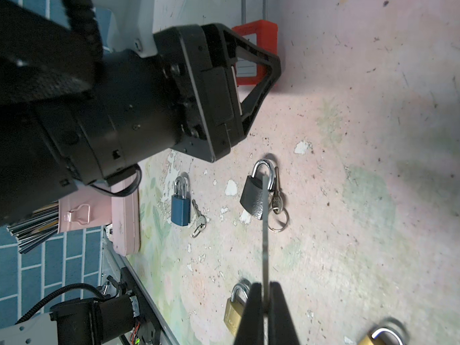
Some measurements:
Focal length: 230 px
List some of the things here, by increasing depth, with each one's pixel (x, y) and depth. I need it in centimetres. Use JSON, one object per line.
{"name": "silver key", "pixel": [277, 203], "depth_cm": 20.4}
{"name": "black padlock", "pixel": [250, 199], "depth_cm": 21.4}
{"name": "brass padlock", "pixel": [234, 311], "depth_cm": 23.4}
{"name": "silver key", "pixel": [200, 220], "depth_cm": 29.5}
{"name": "blue padlock", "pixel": [180, 204], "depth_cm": 31.3}
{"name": "pink box", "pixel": [86, 207], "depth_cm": 46.8}

